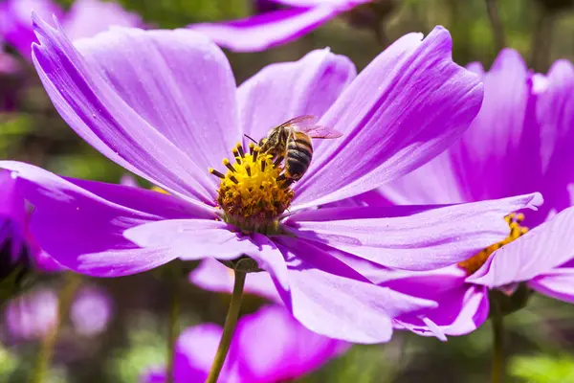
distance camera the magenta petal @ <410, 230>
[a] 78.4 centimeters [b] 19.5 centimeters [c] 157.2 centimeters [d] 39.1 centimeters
b
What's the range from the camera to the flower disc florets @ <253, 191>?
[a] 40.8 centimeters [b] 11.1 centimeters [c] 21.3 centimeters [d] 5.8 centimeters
c
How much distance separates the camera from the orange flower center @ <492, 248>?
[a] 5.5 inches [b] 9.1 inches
b
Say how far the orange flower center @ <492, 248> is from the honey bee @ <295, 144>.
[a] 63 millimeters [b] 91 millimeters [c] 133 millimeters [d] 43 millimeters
d
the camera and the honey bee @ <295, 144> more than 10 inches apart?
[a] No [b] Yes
a
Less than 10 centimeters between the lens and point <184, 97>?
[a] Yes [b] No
b
